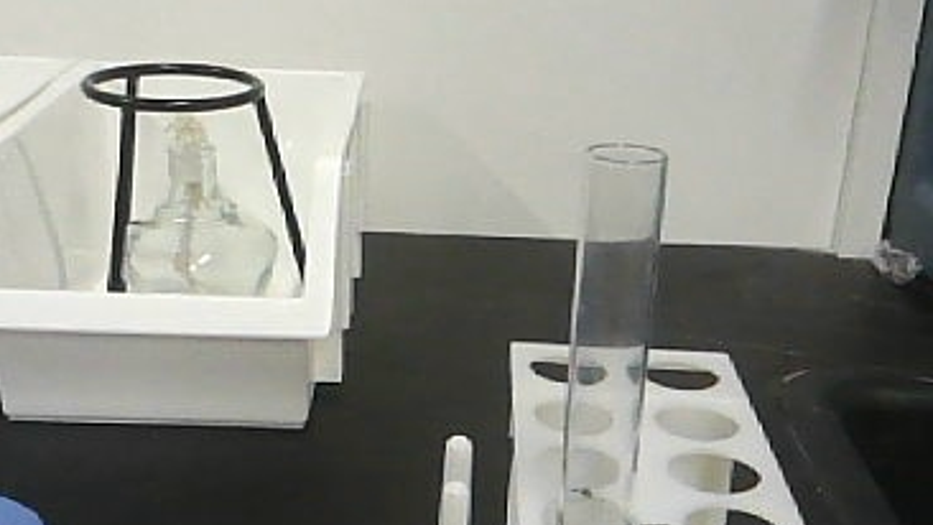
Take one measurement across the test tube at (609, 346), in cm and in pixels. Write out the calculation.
Real span ≈ 1.8 cm
Opposite edges: (568, 343), (645, 349)
Span in pixels = sqrt((645 - 568)^2 + (349 - 343)^2) = 77 px
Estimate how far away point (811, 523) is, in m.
0.487
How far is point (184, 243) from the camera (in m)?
0.582
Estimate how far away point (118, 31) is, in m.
0.746
